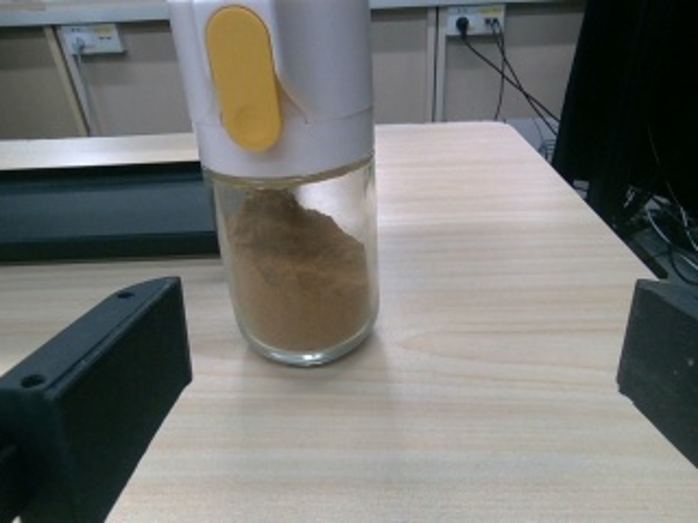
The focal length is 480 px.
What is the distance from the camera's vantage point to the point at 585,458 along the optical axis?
0.389ft

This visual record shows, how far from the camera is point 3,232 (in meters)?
0.248

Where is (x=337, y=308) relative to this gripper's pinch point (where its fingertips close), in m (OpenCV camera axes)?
(-0.015, 0.007, 0.025)

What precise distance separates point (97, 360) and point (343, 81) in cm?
7.6

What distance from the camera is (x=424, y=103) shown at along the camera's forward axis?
4.846ft

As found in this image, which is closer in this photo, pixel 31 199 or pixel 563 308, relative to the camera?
pixel 563 308

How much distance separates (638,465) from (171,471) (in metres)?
0.118

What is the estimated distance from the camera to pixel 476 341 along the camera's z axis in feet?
0.524

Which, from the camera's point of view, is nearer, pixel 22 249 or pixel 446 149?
pixel 22 249

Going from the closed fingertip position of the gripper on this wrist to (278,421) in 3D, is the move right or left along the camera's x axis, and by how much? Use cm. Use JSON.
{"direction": "left", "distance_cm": 3.2}

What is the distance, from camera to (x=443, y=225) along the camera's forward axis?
24.4 centimetres

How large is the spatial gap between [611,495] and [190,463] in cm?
10.4

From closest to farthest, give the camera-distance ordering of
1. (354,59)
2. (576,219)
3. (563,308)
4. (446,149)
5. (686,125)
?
(354,59)
(563,308)
(576,219)
(446,149)
(686,125)

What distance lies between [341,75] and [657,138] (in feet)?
4.454

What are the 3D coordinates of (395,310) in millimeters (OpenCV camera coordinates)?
(18, 19, 179)

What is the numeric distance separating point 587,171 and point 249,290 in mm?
1314

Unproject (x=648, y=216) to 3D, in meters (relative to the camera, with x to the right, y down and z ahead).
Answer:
(0.791, -0.118, 1.229)

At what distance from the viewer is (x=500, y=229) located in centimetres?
23.4

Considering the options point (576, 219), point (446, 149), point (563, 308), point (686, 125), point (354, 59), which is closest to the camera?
point (354, 59)

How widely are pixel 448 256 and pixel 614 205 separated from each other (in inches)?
46.59

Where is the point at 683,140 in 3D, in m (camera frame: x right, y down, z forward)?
(0.794, -0.287, 1.103)

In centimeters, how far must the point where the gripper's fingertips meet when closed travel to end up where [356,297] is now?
3.0

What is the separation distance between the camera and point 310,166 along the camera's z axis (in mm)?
113

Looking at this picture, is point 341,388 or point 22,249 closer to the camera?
point 341,388

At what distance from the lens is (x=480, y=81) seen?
1434mm

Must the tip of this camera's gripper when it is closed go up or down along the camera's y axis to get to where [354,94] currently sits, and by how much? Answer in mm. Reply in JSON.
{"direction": "up", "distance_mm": 46}

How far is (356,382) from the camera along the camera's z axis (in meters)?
0.148
